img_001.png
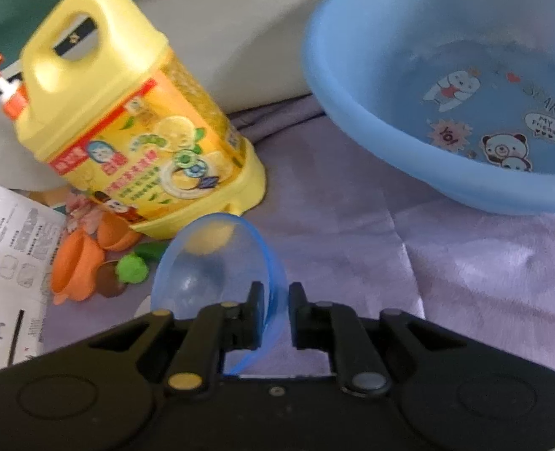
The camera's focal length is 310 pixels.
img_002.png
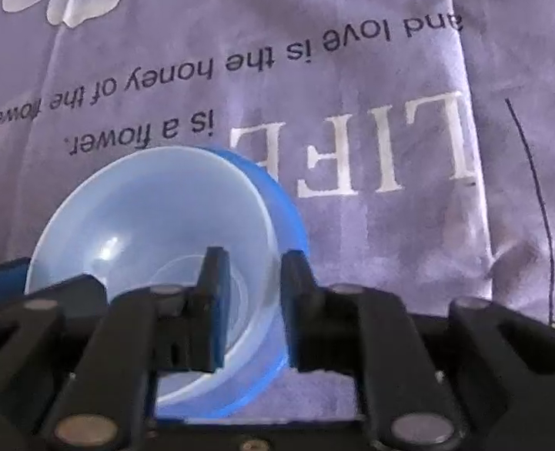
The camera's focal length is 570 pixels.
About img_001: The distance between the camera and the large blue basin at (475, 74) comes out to 22.0 centimetres.
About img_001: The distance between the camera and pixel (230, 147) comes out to 23.7 centimetres.
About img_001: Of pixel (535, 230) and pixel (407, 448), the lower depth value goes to pixel (407, 448).
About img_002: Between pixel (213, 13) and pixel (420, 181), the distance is 15.0 centimetres.
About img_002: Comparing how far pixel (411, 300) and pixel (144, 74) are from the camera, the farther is pixel (144, 74).
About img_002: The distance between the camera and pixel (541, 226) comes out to 20.3 centimetres.
